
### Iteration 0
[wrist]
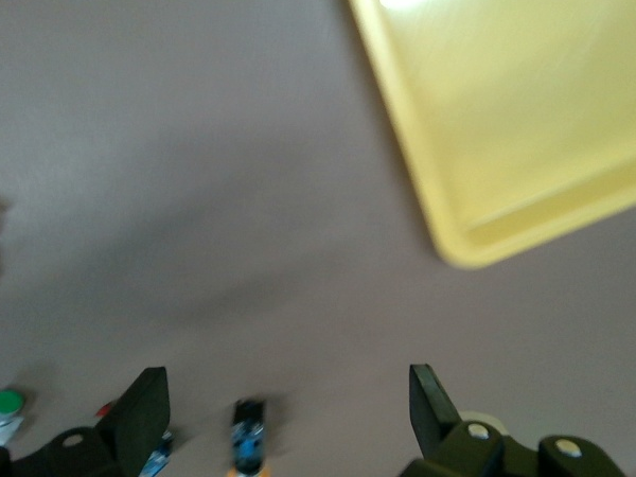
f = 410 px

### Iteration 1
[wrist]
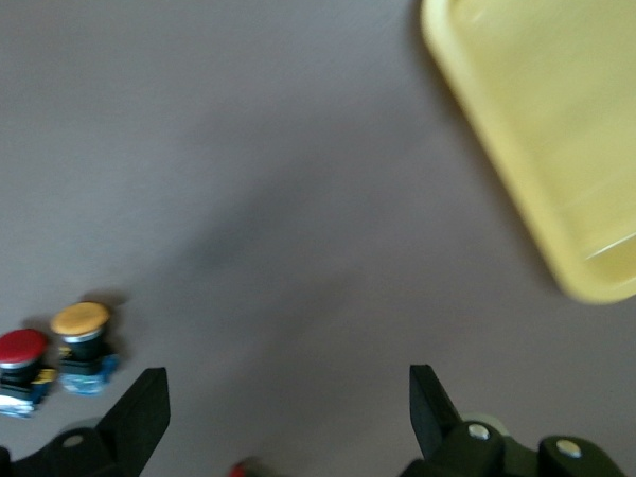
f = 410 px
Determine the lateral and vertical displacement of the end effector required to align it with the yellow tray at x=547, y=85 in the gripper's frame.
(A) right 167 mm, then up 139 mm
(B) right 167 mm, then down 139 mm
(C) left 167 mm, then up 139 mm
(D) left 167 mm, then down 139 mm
(A)
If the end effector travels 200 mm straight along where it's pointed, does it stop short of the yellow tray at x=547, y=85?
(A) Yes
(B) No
(B)
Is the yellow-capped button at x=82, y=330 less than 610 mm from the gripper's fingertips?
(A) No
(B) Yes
(B)
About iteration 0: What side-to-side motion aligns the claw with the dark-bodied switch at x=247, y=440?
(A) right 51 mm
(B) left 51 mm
(B)
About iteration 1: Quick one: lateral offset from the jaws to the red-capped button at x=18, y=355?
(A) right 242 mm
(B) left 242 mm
(B)
